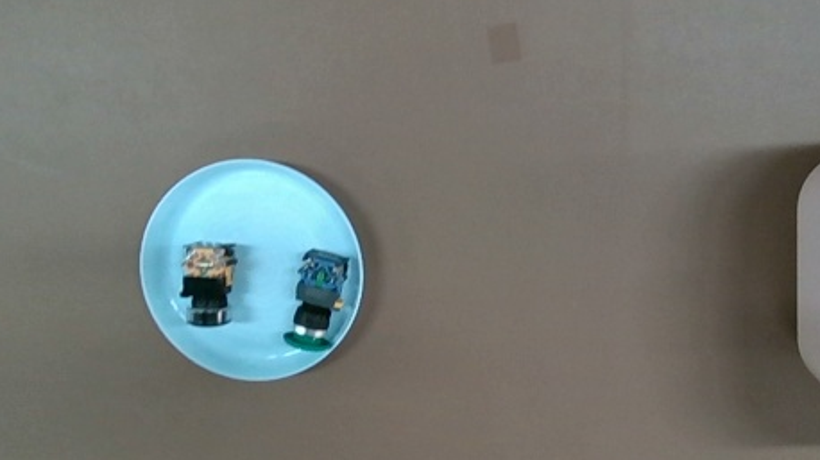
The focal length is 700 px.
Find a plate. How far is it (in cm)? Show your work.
Position in the image: (262, 206)
Edges: (140, 270), (362, 270)
Size in the image = 362 - 140 = 222 px
Real size ≈ 18.3 cm
Depth = focal length · real size / size in the image = 700 · 18.3 / 222 = 57.7 cm
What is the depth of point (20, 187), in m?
0.58
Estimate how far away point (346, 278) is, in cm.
56.7
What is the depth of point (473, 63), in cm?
55.3
